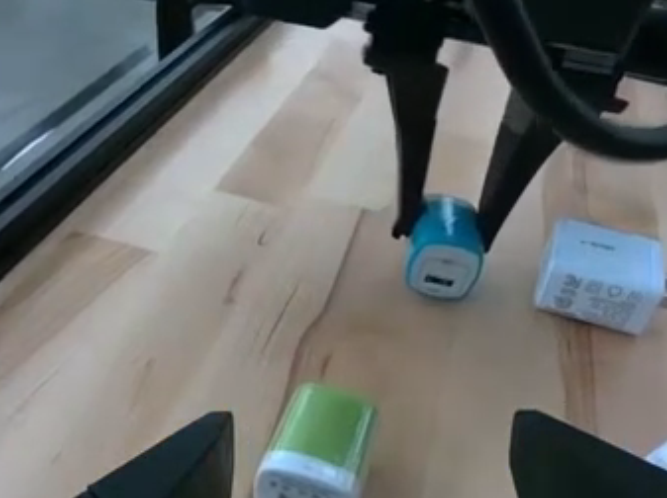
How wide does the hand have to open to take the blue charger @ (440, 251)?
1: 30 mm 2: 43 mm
1: 30 mm
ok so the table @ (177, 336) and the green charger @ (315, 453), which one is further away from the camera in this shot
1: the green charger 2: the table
2: the table
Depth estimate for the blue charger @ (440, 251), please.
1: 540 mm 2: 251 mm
2: 251 mm
